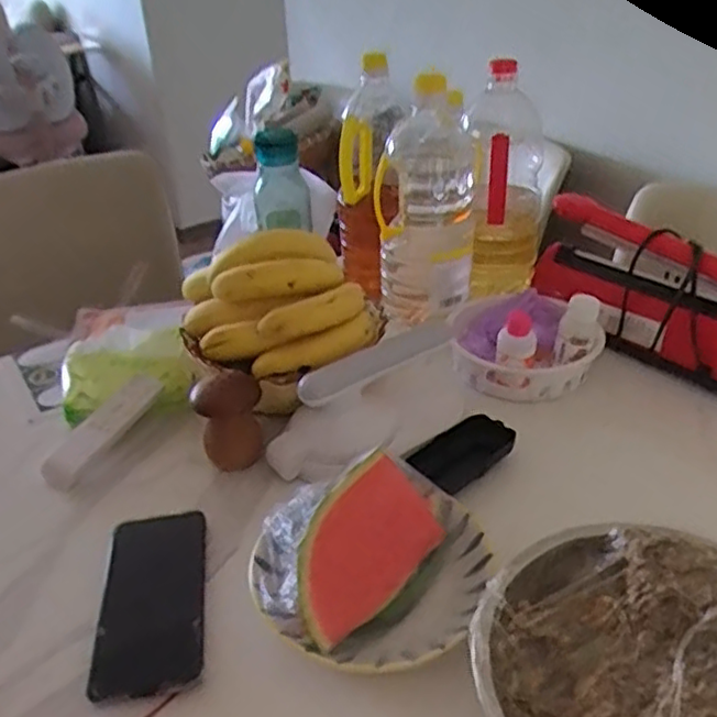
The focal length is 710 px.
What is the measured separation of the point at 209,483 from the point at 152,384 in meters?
0.123

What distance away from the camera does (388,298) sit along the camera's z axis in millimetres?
812

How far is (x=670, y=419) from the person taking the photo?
0.678m

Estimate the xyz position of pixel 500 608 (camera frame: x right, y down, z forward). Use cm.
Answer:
(8.9, 15.6, 44.1)

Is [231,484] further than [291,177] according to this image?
No

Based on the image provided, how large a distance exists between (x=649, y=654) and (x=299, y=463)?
0.312 m

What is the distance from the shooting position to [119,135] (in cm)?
207.6

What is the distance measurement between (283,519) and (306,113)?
1.025 metres

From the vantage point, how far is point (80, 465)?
25.10 inches

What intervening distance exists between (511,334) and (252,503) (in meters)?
0.285

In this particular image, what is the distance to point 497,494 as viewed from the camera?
596 mm

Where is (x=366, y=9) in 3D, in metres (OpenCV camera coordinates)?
(0.018, -0.757, 1.535)

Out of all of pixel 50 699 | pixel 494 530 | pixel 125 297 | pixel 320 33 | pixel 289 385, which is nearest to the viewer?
pixel 50 699

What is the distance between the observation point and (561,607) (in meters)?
0.449

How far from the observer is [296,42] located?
1483 millimetres

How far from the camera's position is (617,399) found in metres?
0.702

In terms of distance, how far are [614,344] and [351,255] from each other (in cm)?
32.5

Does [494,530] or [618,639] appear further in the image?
[494,530]

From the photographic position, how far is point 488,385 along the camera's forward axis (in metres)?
0.705

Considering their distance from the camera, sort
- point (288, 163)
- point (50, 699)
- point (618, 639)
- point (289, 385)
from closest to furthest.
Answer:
point (618, 639)
point (50, 699)
point (289, 385)
point (288, 163)

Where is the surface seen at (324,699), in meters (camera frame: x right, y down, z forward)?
(-0.022, 0.220, 0.456)

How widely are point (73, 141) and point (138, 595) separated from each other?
1.701 meters

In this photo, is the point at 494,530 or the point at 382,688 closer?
the point at 382,688
